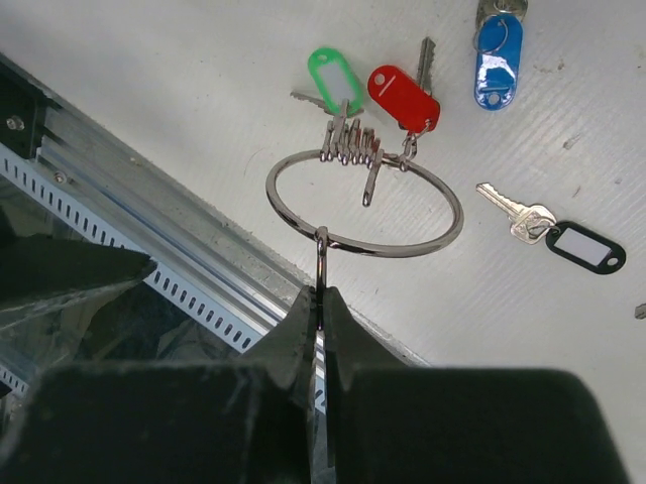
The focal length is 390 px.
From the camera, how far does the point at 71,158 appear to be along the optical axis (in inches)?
13.97

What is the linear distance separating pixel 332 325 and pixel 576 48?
21.0 cm

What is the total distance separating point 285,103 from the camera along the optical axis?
268mm

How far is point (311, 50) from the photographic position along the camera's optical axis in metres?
0.25

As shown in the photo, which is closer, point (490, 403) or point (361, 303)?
point (490, 403)

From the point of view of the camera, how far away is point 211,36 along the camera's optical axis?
0.27m

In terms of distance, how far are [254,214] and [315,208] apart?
0.05m

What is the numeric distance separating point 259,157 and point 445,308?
0.587 ft

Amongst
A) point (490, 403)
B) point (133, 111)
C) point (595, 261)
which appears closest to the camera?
point (490, 403)

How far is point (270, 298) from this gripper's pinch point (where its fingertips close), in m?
0.21

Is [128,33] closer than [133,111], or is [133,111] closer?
[128,33]

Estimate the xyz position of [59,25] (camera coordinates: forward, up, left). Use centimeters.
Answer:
(29.8, 16.8, 20.4)

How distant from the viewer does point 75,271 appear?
0.458 feet

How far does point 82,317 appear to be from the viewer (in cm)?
45.7

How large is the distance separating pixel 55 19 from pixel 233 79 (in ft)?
0.51

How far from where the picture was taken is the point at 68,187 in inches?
14.65

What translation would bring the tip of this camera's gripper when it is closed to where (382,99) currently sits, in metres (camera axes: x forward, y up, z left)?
(0.074, 0.101, -0.034)

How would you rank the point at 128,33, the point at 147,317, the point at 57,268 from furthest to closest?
the point at 147,317 > the point at 128,33 > the point at 57,268

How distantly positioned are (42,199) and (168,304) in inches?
6.46

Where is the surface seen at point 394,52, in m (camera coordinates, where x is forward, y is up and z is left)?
(0.234, 0.115, -0.042)

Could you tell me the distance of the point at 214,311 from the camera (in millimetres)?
379

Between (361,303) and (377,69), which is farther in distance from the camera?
(361,303)

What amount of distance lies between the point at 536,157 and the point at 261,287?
23.4cm

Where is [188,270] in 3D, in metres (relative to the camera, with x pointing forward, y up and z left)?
(0.368, -0.024, 0.128)

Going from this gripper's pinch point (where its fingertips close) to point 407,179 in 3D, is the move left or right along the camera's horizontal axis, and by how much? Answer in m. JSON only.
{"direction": "right", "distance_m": 0.057}

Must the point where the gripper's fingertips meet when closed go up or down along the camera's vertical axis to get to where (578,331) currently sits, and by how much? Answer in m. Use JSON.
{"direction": "down", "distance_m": 0.042}

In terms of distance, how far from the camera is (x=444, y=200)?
26.6 cm
